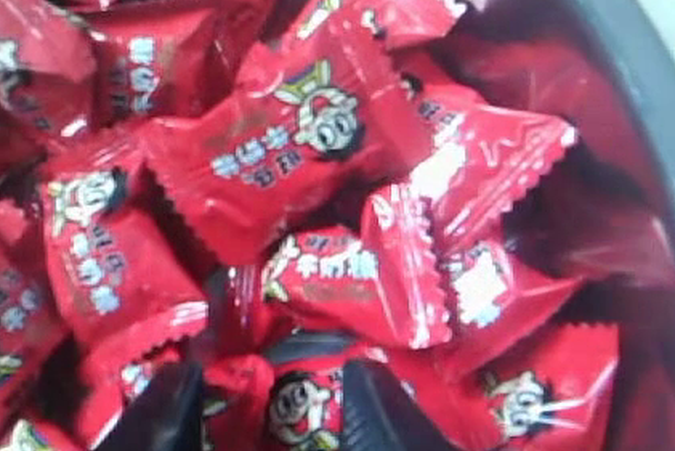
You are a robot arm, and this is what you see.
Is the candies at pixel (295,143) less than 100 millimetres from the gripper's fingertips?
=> yes
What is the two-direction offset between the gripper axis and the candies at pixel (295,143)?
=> right: 4 millimetres, then up: 37 millimetres
